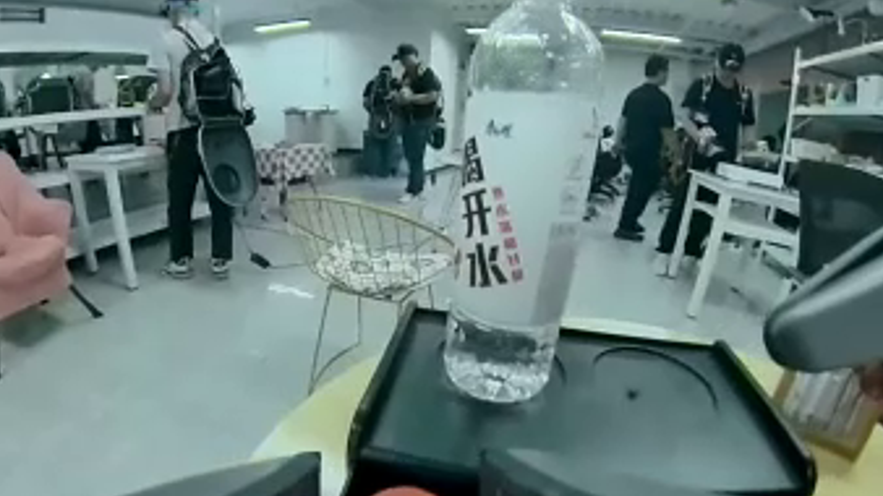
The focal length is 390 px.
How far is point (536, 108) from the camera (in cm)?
15.1
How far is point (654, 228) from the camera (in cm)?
375.3
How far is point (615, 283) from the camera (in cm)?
244.5
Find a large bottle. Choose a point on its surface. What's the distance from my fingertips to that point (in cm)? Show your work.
Where the fingertips would meet: at (425, 442), depth ≈ 11.0 cm
Large bottle: at (534, 77), depth ≈ 14.9 cm
Ahead = object depth − fingertip depth = 14.9 − 11.0 = 3.9 cm
Right of the fingertips ≈ 4.8 cm
Down from the fingertips ≈ -12.9 cm
Distance = √(ahead² + right² + down²) = √(3.9² + 4.8² + (-12.9)²) = 14.3 cm
